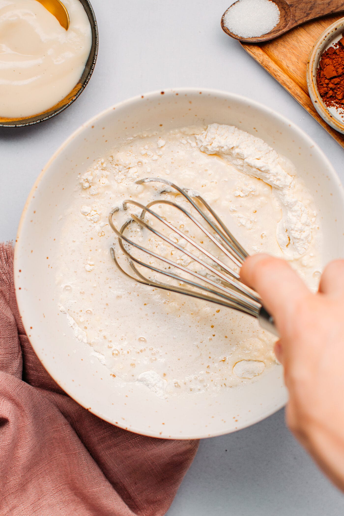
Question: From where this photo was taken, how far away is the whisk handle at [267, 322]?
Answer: ~24.7 centimetres.

